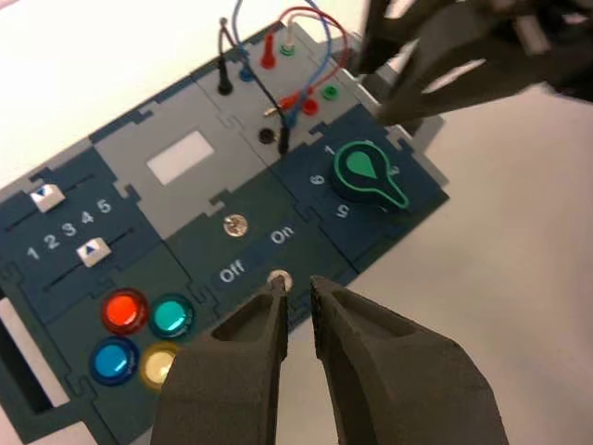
Pick the nearer of the spot at (253, 411) and the spot at (563, 166).
Answer: The spot at (253, 411) is nearer the lens.
What's the distance to the spot at (283, 86) from the camera position? A rough figure will do.
Answer: I'd say 13 inches.
How far away does the spot at (116, 341) sit from the point where this was shot? A rough figure will do.
Answer: About 10 inches.
How far do you reckon the spot at (75, 80) is from the spot at (414, 159)? A rough figure will do.
Answer: Approximately 14 inches.
How far into the scene is the spot at (75, 80), counting from the camera? A rough figure will do.
Answer: 16 inches from the camera.
Tell me if the spot at (414, 159) is farther away than the spot at (365, 62).
Answer: Yes
Tell me the distance between the spot at (116, 341) and the spot at (365, 62). A rough figure will do.
Answer: About 9 inches.
